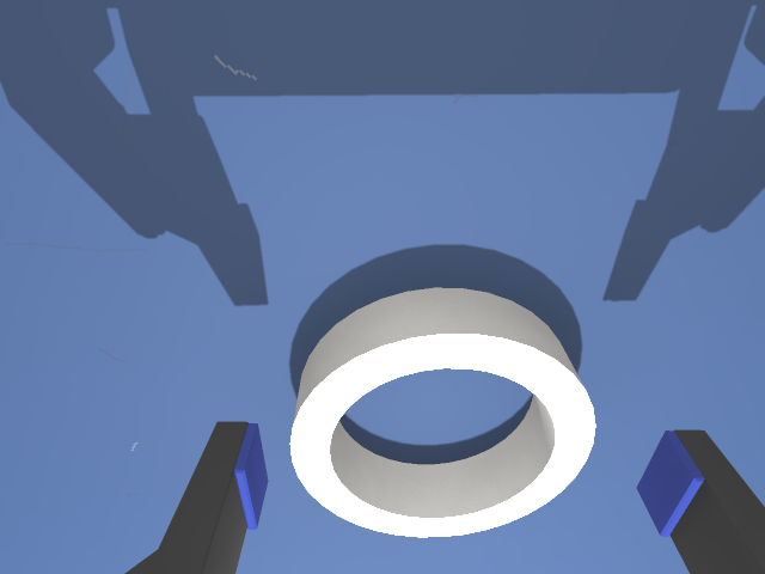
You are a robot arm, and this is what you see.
The TCP must translate sideways to align with the spot at pixel x=384, y=526, by 1.9 cm to the left.
The arm's lateral step to align the jaws with the roll of tape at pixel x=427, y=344 is 0.7 cm to the left.
Along the tool axis, the spot at pixel x=84, y=562 sits beyond the tool tip by 4.1 cm.
The straight-line distance between the gripper tips and the spot at pixel x=357, y=224 is 7.1 cm.
As far as I can tell, the roll of tape is 13.5 cm from the camera.
I need to move sideways to line up with the spot at pixel x=84, y=562, and the move is 16.9 cm to the left.
